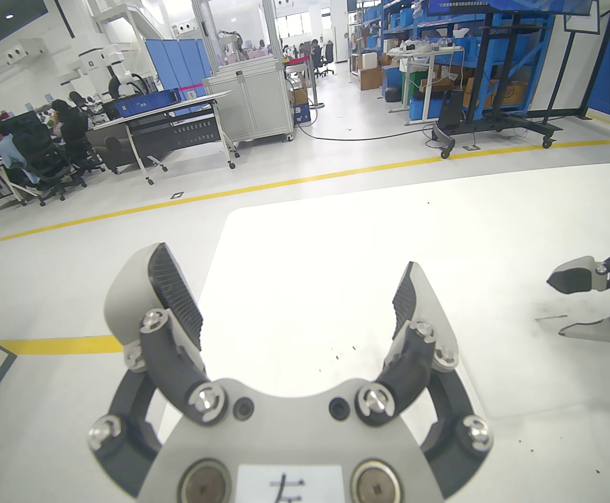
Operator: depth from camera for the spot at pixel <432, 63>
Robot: 218.4 cm
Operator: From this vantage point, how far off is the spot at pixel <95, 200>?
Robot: 253.0 cm
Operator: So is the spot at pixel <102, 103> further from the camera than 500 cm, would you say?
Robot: no
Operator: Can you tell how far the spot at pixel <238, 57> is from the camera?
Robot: 241.9 cm
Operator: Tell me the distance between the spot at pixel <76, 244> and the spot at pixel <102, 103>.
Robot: 200.8 cm
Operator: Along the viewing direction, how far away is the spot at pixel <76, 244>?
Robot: 191.7 cm
